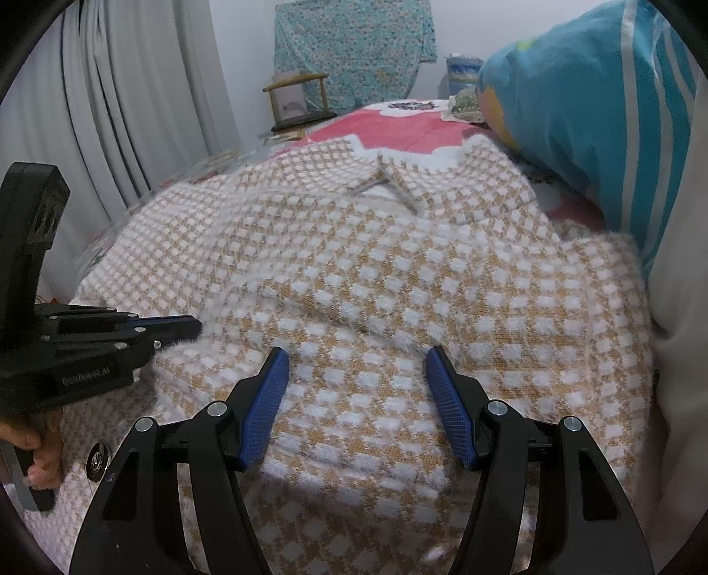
Is point <232, 437> nearer to the point the photo was taken from than the garment at <398, 274>? (yes/no)
Answer:
Yes
What's the depth to point <428, 484>?
Answer:
I'd say 7.9 cm.
Does point <192, 151> fall at a range of less than 90 cm from the camera? (yes/no)
Answer:
No
Say how far point <232, 437> is from the garment at <398, 274>.
Answer:
Looks like 10.6 cm.
Say which is nearer to the lens: point <461, 224> or point <323, 145>.
Answer:
Point <461, 224>, I think.
Estimate depth: point <218, 393>.
Answer:
About 11.1 cm.
how far away is point <417, 377> from the camera in this shot
Answer:
11.5 cm from the camera.
